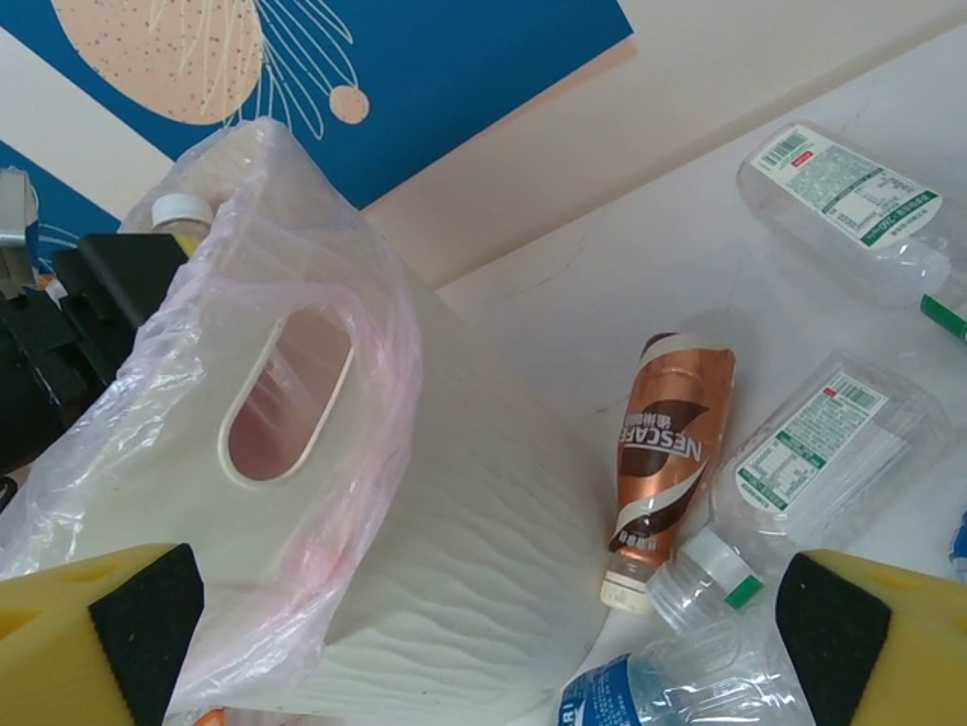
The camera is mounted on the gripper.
Tap the thin plastic liner at pixel (260, 634) on its side nearest the brown bottle at pixel (673, 430). Does it scoot left or right as the camera sees it? Answer: left
Turned a quarter turn clockwise, would the brown bottle at pixel (673, 430) sit above the thin plastic liner at pixel (260, 634) in the picture? Answer: no
With scissors working up from the picture's bottom, which of the brown bottle at pixel (673, 430) or the white cap at pixel (169, 207) do they reach first? Answer: the brown bottle
Considering only the thin plastic liner at pixel (260, 634) and the white cap at pixel (169, 207), is the thin plastic liner at pixel (260, 634) in the foreground or the background? Answer: the foreground
Subtracting the camera distance of the thin plastic liner at pixel (260, 634) from that of the white cap at pixel (169, 207), is the result negative or positive? Answer: positive
